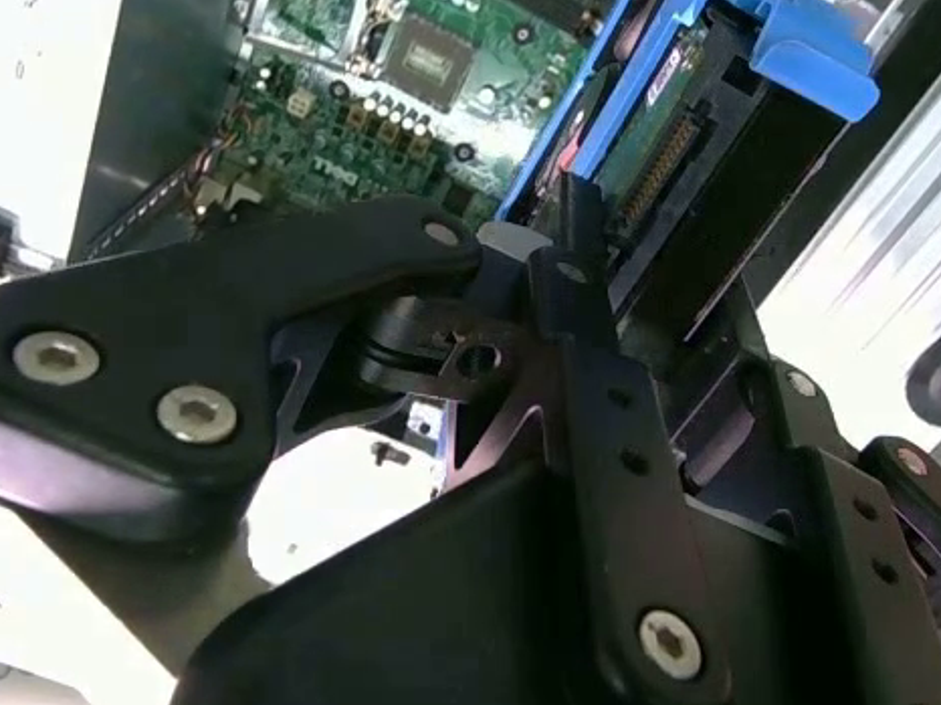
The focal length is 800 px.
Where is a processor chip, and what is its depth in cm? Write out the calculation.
Pixel: (429, 61)
Edge pixels: (392, 45), (464, 81)
Apparent size = sqrt((464 - 392)^2 + (81 - 45)^2) = 80 px
Physical size ≈ 4.1 cm
Depth = focal length * physical size / apparent size = 800 * 4.1 / 80 = 41.0 cm
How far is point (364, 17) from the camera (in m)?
0.409
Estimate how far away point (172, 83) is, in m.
0.359
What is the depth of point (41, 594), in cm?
6.6
